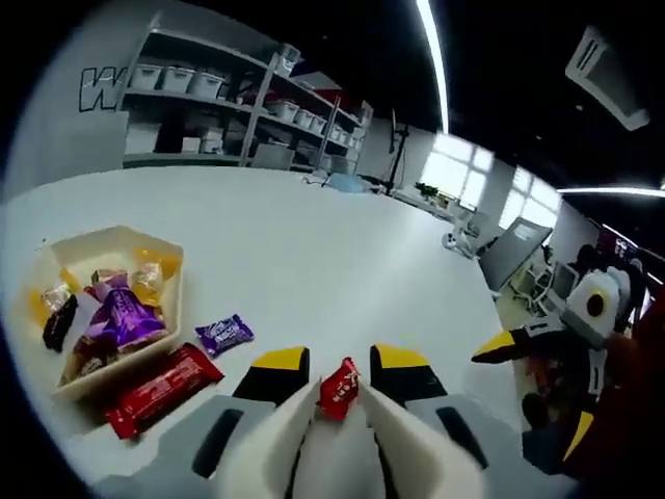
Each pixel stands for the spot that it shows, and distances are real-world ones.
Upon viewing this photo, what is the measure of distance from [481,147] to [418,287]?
571.1 cm

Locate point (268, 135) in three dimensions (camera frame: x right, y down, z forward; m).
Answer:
(-0.995, -1.662, 2.755)

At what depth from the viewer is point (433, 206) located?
2.876 metres

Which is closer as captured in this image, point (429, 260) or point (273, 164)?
point (429, 260)

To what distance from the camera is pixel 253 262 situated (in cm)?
26.5

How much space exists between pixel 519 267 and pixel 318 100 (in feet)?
10.112

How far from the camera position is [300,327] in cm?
19.1

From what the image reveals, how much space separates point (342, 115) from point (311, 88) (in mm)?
1081

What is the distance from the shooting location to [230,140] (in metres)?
2.280

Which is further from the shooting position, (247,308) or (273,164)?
(273,164)

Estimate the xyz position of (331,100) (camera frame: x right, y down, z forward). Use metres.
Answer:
(-0.100, -2.731, 3.317)

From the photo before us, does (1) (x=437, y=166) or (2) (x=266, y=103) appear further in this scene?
(1) (x=437, y=166)

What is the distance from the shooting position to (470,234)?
4.332 m

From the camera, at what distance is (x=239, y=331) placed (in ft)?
0.501

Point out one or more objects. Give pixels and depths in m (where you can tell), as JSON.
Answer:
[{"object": "white table", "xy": [343, 260], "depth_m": 0.351}, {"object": "small red wrapped candy", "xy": [339, 388], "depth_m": 0.110}, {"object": "long red bar", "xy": [161, 390]}, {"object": "purple candy", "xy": [225, 334], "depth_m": 0.142}, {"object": "cream paper container", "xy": [166, 312], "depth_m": 0.135}]

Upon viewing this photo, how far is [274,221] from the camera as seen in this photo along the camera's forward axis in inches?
16.52

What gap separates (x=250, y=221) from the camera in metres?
0.385

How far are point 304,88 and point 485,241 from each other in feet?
16.481
